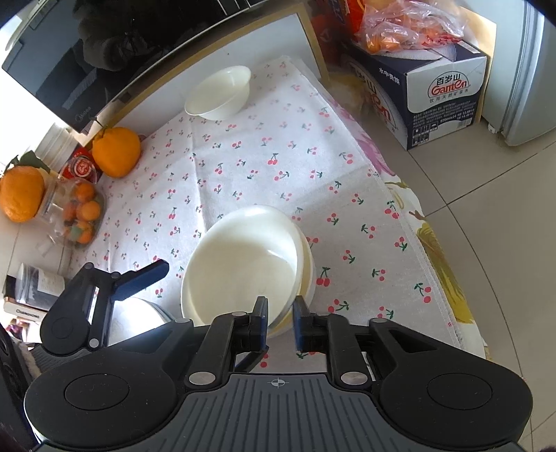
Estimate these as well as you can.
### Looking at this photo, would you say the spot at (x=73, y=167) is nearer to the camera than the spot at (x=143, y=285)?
No.

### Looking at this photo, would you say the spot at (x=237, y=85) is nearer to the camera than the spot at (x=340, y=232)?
No.

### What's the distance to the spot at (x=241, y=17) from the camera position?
About 14.0 inches.

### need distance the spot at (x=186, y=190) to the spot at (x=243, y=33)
About 12.0 inches.

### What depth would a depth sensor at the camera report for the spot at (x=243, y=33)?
About 13.9 inches.

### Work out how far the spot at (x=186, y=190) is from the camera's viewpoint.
About 13.4 inches.

